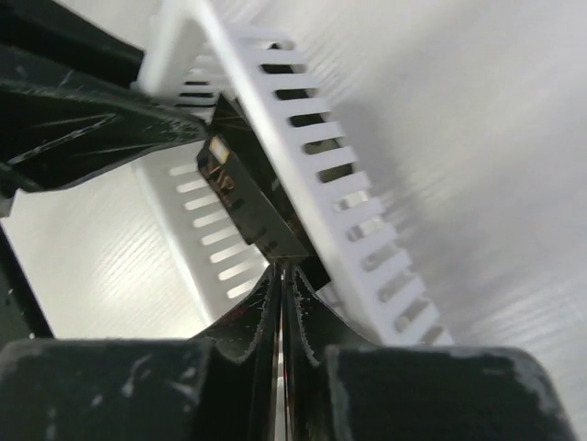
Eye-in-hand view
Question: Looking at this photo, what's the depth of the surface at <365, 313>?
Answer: 95 millimetres

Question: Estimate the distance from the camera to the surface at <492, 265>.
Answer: 150 millimetres

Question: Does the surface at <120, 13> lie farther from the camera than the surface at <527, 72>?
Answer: yes

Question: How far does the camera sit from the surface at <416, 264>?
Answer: 162 millimetres

